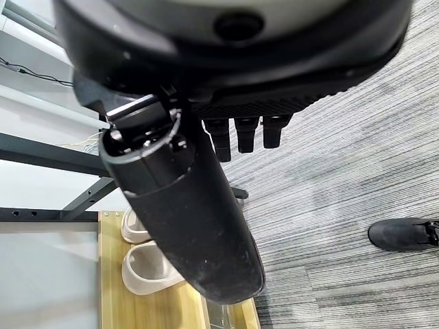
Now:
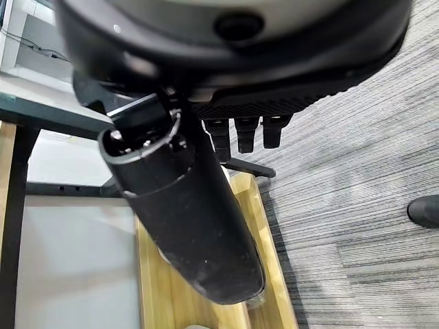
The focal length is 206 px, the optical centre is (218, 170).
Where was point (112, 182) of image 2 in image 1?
[74, 206]
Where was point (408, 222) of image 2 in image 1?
[369, 245]
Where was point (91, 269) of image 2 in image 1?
[45, 302]
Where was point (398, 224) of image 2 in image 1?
[360, 247]
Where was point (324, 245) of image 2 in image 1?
[294, 268]
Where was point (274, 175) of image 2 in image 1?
[246, 197]
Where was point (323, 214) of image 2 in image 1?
[292, 236]
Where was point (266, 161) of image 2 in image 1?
[239, 182]
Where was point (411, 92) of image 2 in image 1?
[366, 123]
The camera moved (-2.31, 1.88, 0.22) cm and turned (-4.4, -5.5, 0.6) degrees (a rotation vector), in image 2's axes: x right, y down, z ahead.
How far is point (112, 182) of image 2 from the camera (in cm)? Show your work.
Match in image 1: (74, 206)
Lens distortion: small
With the camera's turn undone = (74, 206) rotated by (4.4, 5.5, -0.6) degrees = (103, 190)
Shift in x = 103 − 112 = -9 px, too small to triangulate
Depth ≈ 52.3 cm
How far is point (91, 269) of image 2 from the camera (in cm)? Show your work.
Match in image 1: (45, 302)
Lens distortion: small
With the camera's turn undone = (45, 302) rotated by (4.4, 5.5, -0.6) degrees = (84, 274)
Shift in x = 84 − 91 = -7 px, too small to triangulate
Depth ≈ 47.2 cm
